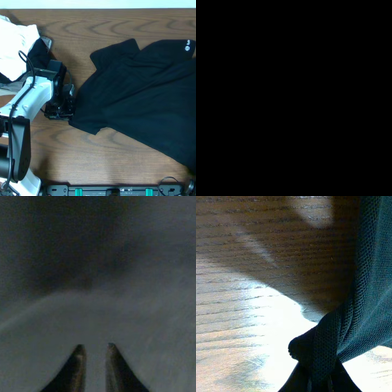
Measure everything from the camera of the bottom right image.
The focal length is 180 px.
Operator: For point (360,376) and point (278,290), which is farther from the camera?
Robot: point (360,376)
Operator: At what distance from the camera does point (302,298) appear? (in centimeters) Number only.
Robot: 10.8
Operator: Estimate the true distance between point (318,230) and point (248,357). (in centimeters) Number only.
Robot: 10.1
